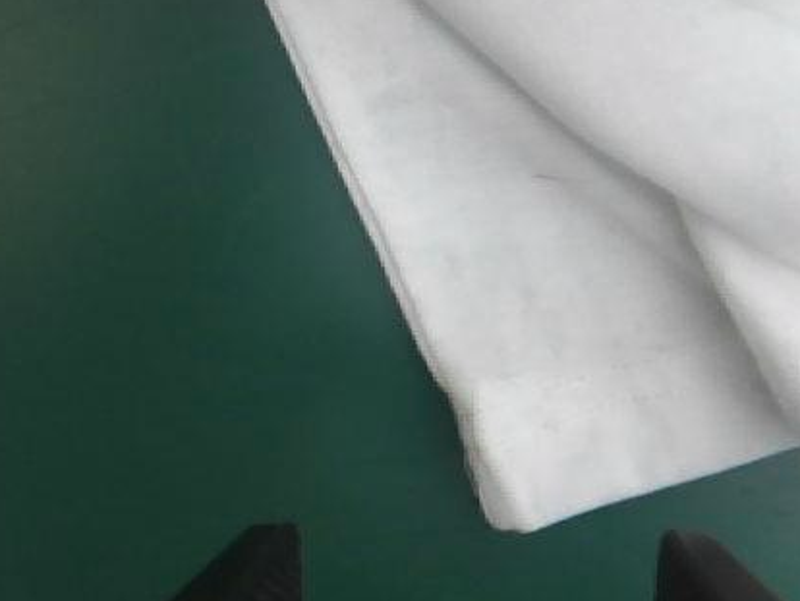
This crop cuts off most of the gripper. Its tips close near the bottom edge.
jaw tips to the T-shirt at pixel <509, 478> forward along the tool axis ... 5.3 cm
